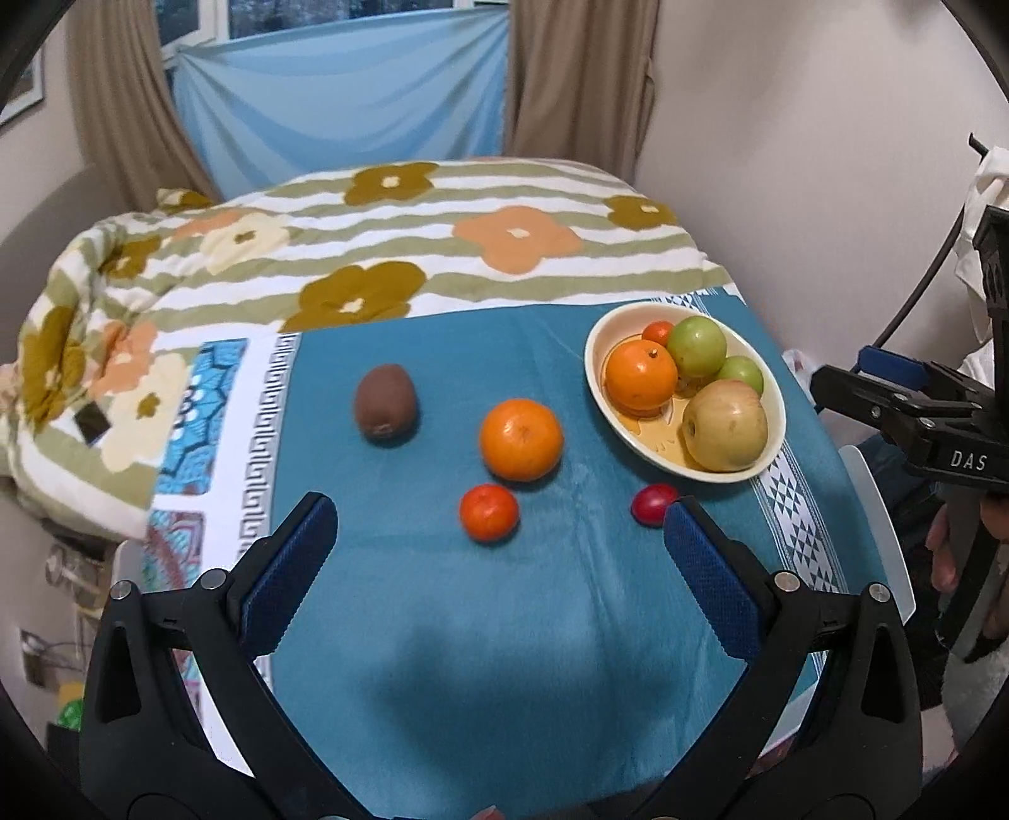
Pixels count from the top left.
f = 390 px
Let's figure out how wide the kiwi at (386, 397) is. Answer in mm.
approximately 48 millimeters
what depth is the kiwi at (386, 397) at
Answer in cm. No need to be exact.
approximately 28 centimeters
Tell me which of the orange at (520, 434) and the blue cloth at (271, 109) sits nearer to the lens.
the orange
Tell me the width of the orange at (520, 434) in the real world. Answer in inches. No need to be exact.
approximately 2 inches
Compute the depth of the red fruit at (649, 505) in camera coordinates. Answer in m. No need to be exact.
approximately 0.25 meters
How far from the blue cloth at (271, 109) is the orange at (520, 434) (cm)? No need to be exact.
approximately 154 centimeters
